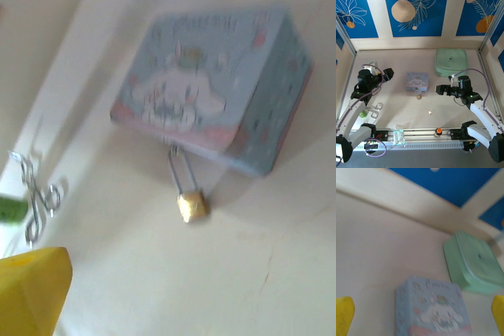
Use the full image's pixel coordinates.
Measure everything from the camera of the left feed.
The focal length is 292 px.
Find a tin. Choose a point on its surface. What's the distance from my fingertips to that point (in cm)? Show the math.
Where the fingertips would meet: at (214, 262), depth ≈ 9.4 cm
Tin: at (212, 84), depth ≈ 23.8 cm
Ahead = object depth − fingertip depth = 23.8 − 9.4 = 14.4 cm
Right of the fingertips ≈ 0.1 cm
Down from the fingertips ≈ -9.4 cm
Total distance = √(ahead² + right² + down²) = √(14.4² + 0.1² + (-9.4)²) = 17.2 cm
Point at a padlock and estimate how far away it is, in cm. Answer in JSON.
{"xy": [191, 205], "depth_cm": 28.3}
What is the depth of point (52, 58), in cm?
73.9
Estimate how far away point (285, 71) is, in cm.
23.8
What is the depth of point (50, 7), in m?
0.716
